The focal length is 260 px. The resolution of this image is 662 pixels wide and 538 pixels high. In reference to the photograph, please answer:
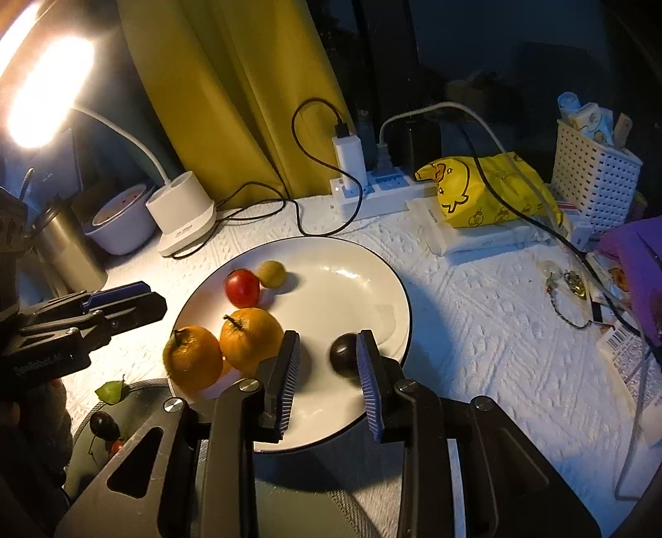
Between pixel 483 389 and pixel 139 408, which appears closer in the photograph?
pixel 483 389

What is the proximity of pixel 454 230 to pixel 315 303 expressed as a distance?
0.450ft

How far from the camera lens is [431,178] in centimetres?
23.6

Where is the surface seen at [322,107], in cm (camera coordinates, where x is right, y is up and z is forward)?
(-0.6, 18.3, 24.4)

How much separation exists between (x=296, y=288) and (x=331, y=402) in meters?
0.10

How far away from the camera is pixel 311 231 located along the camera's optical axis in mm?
283

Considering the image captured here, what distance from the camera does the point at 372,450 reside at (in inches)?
4.59

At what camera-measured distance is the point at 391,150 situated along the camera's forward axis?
0.27 m

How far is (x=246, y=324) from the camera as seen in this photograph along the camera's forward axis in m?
0.14

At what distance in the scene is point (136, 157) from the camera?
27.7 cm

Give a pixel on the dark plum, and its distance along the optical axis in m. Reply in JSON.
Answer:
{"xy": [344, 355], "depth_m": 0.139}

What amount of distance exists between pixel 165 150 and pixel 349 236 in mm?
312

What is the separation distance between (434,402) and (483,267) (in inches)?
6.58

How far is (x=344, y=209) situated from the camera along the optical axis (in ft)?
0.88

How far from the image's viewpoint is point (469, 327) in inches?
6.23

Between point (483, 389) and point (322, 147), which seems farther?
point (322, 147)

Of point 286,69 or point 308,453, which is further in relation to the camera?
point 286,69

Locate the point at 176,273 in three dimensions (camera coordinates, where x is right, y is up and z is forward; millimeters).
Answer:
(-187, -3, 277)
